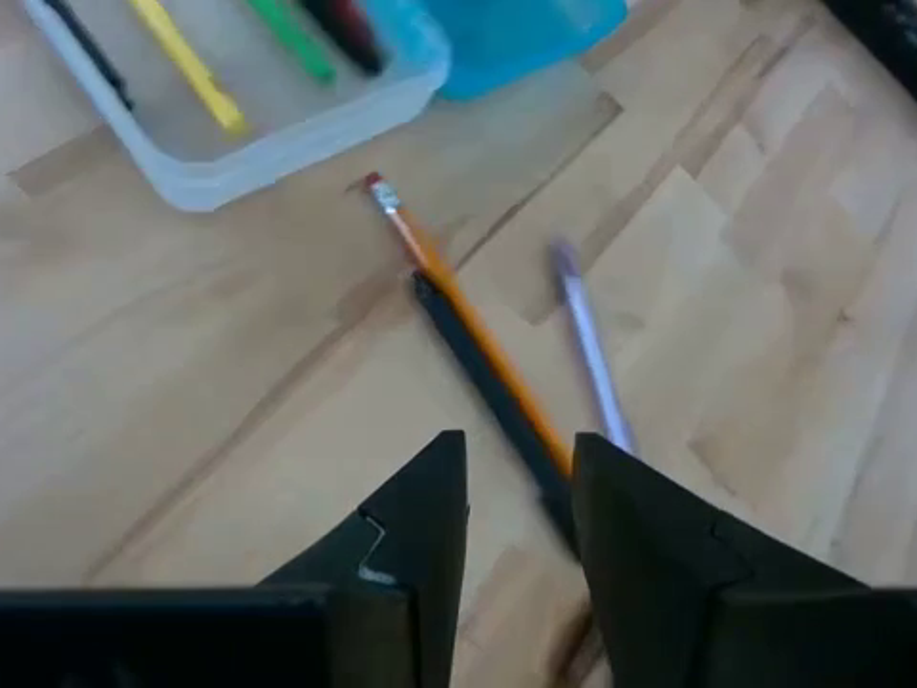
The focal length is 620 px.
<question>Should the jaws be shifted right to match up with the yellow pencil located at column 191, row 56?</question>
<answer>nope</answer>
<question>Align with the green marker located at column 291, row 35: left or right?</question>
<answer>The lateral correction needed for the green marker located at column 291, row 35 is to the left.</answer>
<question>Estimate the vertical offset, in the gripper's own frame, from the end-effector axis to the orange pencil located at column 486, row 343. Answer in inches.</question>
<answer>The up/down move of the end effector in its own frame that lines it up with the orange pencil located at column 486, row 343 is 1.3 inches down.</answer>
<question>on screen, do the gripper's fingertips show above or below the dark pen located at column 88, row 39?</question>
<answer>In the camera image, the gripper's fingertips are below the dark pen located at column 88, row 39.</answer>
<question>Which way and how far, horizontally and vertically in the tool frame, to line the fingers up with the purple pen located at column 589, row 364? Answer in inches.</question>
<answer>In the gripper frame, pointing the fingers straight at the purple pen located at column 589, row 364 calls for a shift of 1.9 inches right and 2.0 inches down.</answer>
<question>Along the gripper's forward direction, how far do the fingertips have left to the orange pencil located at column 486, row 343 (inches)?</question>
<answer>The axial distance from the jaws to the orange pencil located at column 486, row 343 is 6.1 inches.</answer>
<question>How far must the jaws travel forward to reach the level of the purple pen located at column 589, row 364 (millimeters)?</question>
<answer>Along the tool axis, the purple pen located at column 589, row 364 sits beyond the tool tip by 173 millimeters.</answer>
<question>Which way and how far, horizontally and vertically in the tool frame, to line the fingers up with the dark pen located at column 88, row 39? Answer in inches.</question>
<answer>The sideways and vertical offset from the gripper's axis to the dark pen located at column 88, row 39 is 6.3 inches left and 3.5 inches up.</answer>
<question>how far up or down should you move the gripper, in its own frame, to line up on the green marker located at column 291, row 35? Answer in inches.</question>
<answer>The up/down move of the end effector in its own frame that lines it up with the green marker located at column 291, row 35 is 3.7 inches up.</answer>
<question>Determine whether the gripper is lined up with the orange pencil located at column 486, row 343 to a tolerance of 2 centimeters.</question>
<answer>nope</answer>
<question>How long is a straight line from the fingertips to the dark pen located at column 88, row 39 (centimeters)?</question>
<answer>The separation between the fingertips and the dark pen located at column 88, row 39 measures 25.1 centimeters.</answer>
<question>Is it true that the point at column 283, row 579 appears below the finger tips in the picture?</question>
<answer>Yep.</answer>
